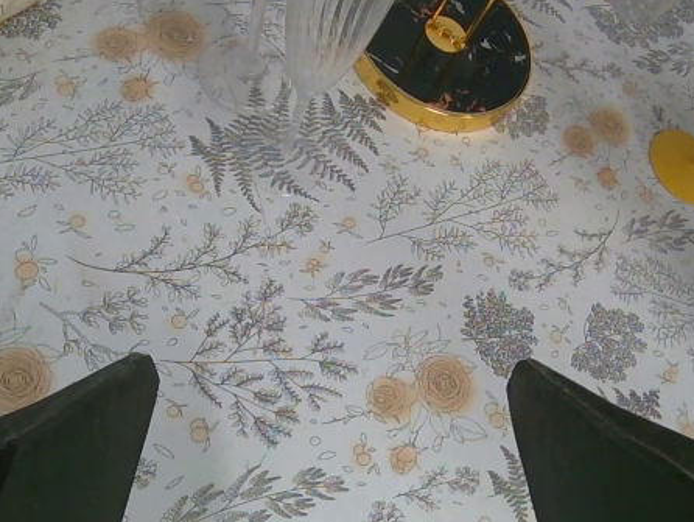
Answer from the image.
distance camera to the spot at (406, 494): 36.5 cm.
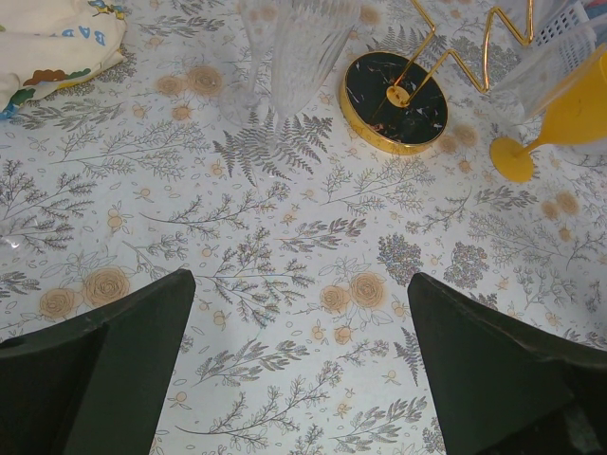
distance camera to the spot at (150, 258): 35.8 cm.
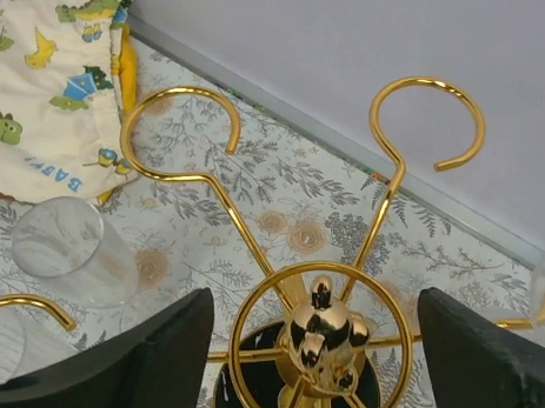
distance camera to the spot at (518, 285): 46.6 cm.
